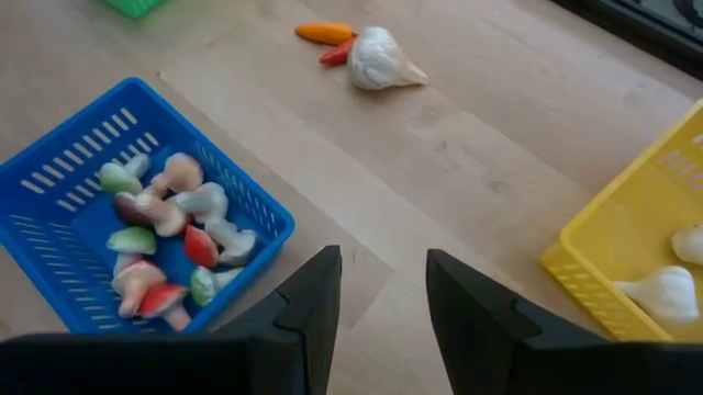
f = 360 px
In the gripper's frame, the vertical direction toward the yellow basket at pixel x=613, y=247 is down.
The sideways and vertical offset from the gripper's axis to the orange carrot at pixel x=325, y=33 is 3.5 cm left and 8.2 cm up.
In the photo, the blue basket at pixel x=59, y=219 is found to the left of the gripper.
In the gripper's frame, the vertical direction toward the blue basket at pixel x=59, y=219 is down.
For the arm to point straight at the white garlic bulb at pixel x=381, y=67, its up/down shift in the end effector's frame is 5.5 cm up.
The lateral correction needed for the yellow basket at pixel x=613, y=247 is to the right.
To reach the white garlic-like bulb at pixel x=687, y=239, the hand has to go right.
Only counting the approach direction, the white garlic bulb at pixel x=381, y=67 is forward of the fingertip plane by 18.8 cm.
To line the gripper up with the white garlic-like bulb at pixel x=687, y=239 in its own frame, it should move 21.1 cm right and 5.2 cm down.
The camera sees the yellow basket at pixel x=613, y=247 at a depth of 24.8 cm.
